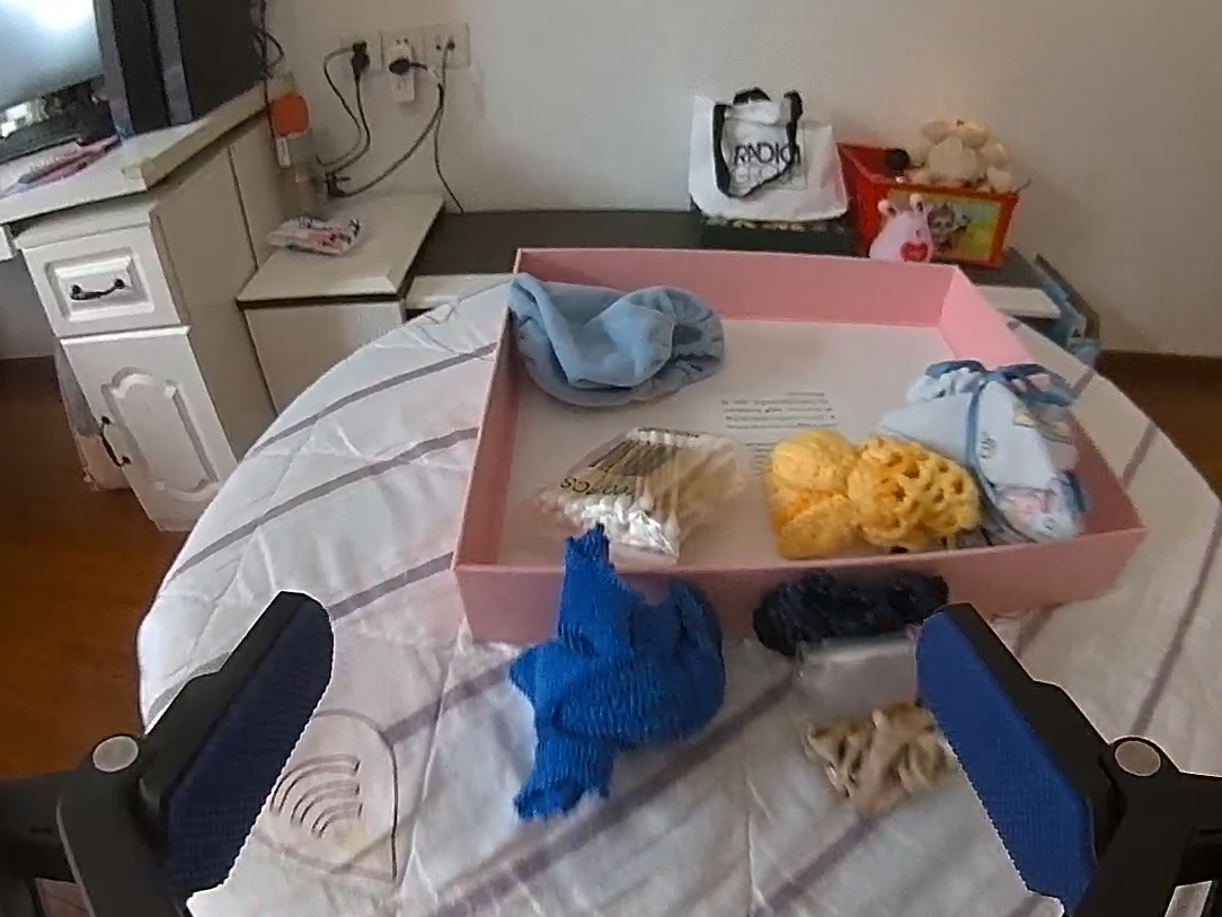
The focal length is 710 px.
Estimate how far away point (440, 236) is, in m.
1.326
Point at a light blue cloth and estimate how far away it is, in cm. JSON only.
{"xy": [595, 345], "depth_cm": 37.5}
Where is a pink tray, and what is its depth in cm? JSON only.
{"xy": [896, 315], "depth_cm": 46.5}
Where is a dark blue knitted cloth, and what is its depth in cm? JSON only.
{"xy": [627, 671], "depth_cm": 21.5}
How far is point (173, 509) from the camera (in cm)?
121.0
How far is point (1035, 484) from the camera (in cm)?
24.2
